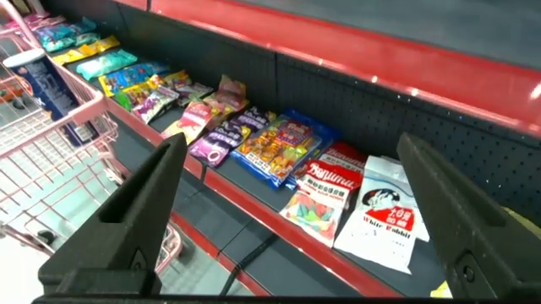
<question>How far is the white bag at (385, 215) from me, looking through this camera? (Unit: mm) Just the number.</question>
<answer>554</answer>
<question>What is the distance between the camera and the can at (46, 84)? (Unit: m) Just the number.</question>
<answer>0.545</answer>
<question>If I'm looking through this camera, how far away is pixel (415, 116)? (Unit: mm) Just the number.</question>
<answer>604</answer>
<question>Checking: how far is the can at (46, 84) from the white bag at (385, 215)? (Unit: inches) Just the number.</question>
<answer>28.2</answer>
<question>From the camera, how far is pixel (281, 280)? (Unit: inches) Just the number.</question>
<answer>35.8</answer>
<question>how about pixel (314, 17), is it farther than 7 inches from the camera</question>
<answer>yes</answer>
